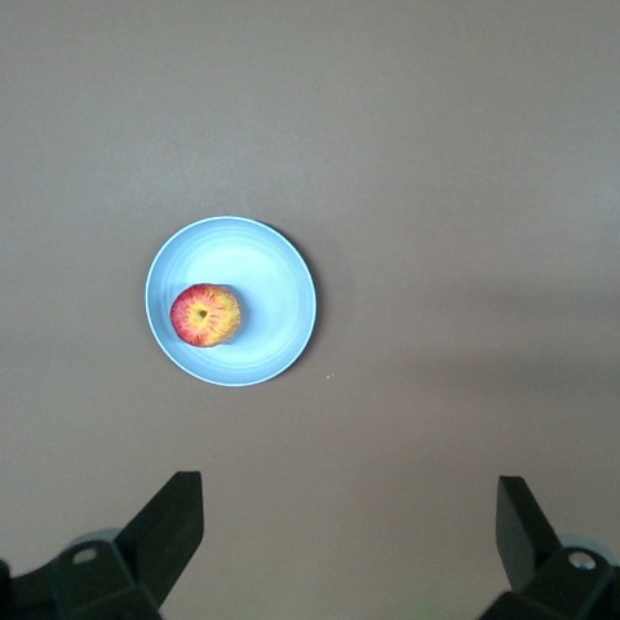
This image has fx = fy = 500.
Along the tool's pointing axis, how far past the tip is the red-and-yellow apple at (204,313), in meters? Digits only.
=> 0.384
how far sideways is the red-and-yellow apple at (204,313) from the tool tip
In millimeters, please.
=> left by 184
